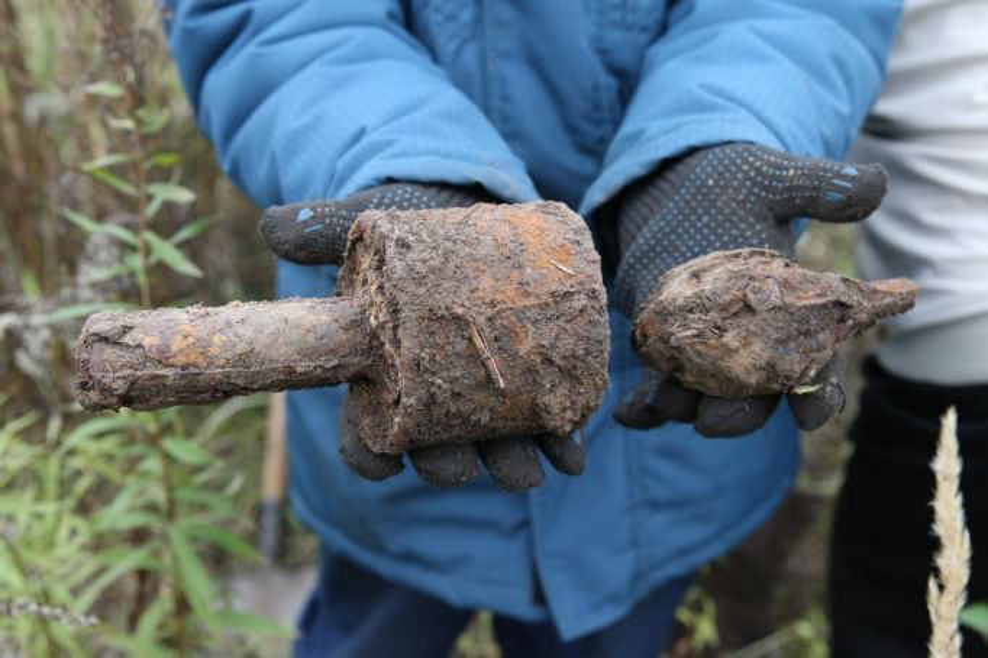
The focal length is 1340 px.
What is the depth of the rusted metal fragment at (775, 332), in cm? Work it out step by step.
Edge pixels: (640, 308), (910, 308)
True size ≈ 10.7 cm
Size in pixels = 910 - 640 = 270 px
Depth = focal length × true size / size in pixels = 1340 × 10.7 / 270 = 53.1 cm
